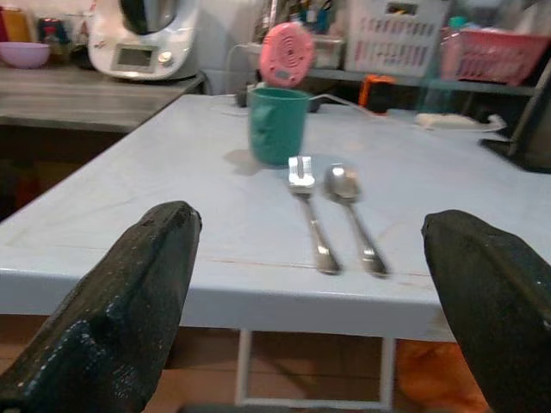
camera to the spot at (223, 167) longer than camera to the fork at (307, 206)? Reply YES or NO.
YES

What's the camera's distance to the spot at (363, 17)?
83.8 centimeters

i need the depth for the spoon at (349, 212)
37.4 centimeters

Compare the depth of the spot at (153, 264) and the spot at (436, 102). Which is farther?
the spot at (436, 102)

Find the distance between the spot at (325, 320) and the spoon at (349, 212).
14.3 centimeters

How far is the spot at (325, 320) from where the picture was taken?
26.3 centimeters

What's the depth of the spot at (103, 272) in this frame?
6.5 centimeters

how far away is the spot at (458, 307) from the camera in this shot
8.4 centimeters

